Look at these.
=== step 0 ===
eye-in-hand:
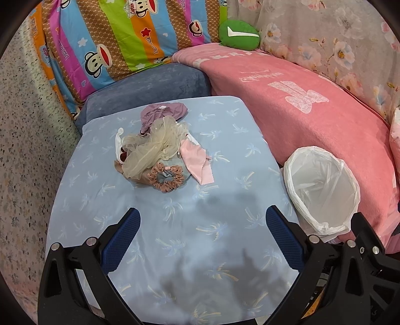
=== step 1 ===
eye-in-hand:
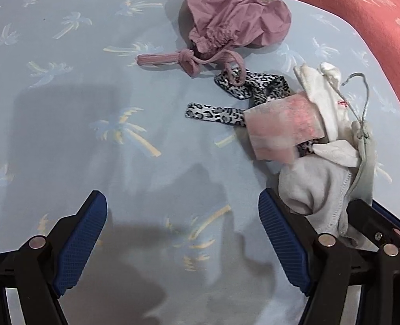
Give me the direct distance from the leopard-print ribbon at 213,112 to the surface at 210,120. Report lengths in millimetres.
8 mm
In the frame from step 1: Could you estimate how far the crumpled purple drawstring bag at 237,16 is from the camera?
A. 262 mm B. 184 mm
B
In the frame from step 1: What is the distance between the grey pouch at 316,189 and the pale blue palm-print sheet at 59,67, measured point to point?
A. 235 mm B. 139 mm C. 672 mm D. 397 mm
A
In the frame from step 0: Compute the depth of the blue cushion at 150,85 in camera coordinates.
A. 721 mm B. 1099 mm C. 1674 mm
A
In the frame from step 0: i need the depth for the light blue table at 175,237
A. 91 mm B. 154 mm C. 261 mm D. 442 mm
C
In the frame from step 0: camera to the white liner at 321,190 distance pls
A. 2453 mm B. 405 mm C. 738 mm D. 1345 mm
B
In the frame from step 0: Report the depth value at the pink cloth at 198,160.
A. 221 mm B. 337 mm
B
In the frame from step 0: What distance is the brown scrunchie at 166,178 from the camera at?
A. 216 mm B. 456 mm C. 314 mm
C
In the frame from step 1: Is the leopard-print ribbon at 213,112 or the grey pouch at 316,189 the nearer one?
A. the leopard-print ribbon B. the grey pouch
B
